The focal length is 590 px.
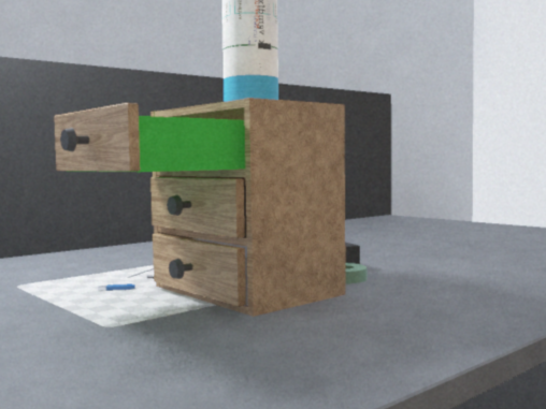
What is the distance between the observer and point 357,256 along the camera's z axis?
994 millimetres

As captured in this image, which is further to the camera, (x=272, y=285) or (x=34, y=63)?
(x=34, y=63)

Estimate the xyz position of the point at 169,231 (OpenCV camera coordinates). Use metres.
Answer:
(-0.151, 0.039, 0.858)

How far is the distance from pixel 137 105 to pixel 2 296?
1.343ft

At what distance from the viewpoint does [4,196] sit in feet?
3.883

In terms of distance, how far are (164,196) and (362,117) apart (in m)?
1.138

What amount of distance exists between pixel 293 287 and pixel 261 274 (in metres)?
0.059

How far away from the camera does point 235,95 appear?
788mm

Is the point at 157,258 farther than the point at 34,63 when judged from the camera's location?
No

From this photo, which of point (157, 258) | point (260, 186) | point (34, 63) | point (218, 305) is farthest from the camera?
point (34, 63)

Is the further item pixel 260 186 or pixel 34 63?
pixel 34 63

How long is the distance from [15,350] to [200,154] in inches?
11.15

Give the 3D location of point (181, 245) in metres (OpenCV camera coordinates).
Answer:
(-0.127, 0.056, 0.812)

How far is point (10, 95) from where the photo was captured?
1.180 metres

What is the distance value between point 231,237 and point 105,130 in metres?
0.203

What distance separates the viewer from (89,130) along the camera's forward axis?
0.688 m

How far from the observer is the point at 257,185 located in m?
0.711

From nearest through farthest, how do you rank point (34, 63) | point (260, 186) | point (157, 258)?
point (260, 186)
point (157, 258)
point (34, 63)

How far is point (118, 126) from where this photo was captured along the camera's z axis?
631 mm

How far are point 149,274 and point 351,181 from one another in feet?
3.201

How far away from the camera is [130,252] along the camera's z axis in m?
1.234

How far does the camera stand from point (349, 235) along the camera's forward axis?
1452mm

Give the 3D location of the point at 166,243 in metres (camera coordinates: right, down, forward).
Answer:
(-0.153, 0.055, 0.843)
